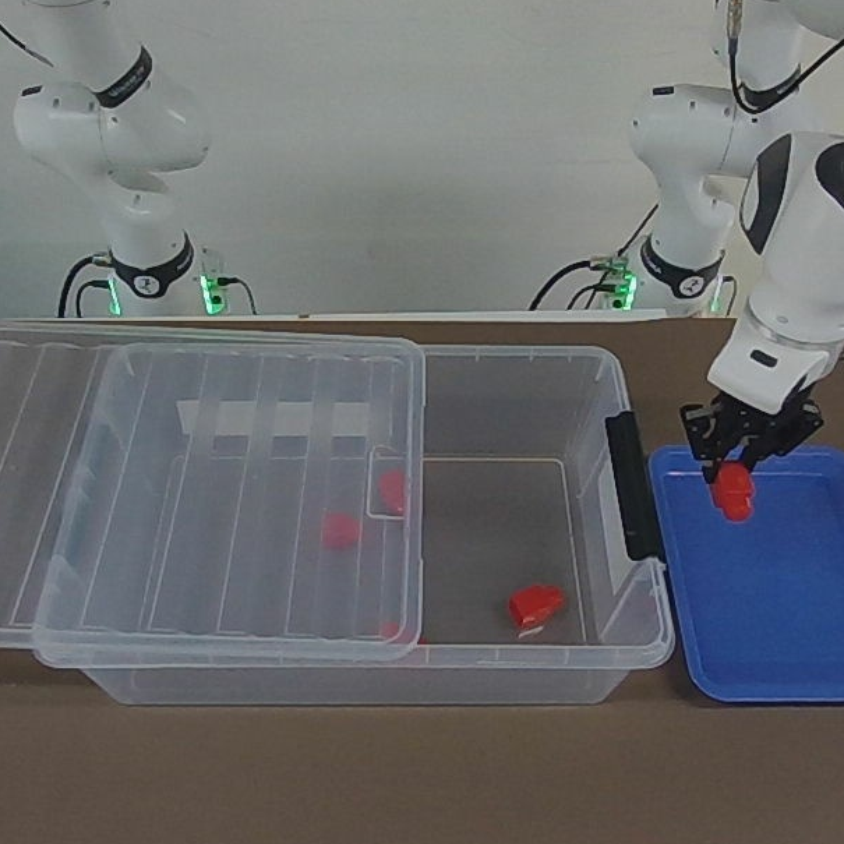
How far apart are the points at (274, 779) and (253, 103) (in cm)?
128.4
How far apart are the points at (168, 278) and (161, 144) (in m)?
0.232
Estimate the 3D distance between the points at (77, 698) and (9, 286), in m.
1.366
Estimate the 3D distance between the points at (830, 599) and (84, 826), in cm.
83.7
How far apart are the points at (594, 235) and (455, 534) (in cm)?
112.9
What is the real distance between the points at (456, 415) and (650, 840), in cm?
56.7
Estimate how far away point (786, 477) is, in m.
1.082
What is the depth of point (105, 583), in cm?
78.8
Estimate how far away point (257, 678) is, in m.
0.921
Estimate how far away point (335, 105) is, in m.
1.629
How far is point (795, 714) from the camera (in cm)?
90.4
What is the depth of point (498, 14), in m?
1.508
